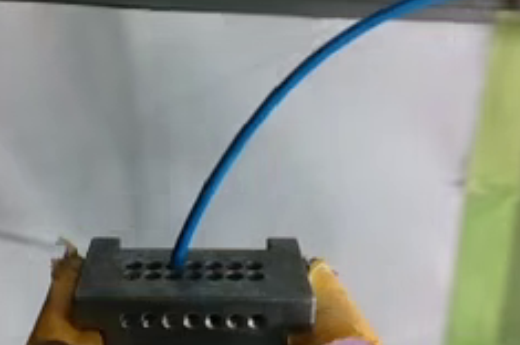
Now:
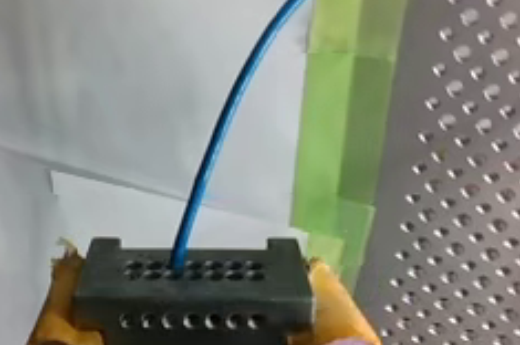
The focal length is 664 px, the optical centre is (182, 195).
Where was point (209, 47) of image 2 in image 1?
[350, 181]
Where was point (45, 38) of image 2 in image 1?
[166, 162]
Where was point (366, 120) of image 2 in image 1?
out of view
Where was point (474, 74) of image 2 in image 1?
out of view
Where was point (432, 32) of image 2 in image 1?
out of view
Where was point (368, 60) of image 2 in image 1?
out of view
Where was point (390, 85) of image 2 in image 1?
out of view
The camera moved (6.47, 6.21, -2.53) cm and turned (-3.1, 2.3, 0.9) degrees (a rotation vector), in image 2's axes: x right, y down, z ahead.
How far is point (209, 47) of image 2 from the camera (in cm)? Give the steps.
In image 1: (350, 181)
Lens distortion: small
With the camera's turn undone = (350, 181) rotated by (3.1, -2.3, -0.9) degrees = (322, 143)
Shift in x = 322 - 209 = 113 px
Pixels from centre = 322 - 182 = 140 px
Depth = (focal length · move right - pixels from centre · move ahead) / shift = (664 · 6.47 - 140 · (-2.53)) / 113 = (4296.08 - (-354.2)) / 113 = 4650.28 / 113 = 41.2 cm
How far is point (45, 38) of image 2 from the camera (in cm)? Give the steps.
In image 1: (166, 162)
Lens distortion: small
With the camera's turn undone = (166, 162) rotated by (3.1, -2.3, -0.9) degrees = (138, 126)
Shift in x = 138 - 45 = 93 px
Pixels from centre = 138 - 182 = -44 px
Depth = (focal length · move right - pixels from centre · move ahead) / shift = (664 · 6.47 - (-44) · (-2.53)) / 93 = (4296.08 - 111.32) / 93 = 4184.76 / 93 = 45.0 cm
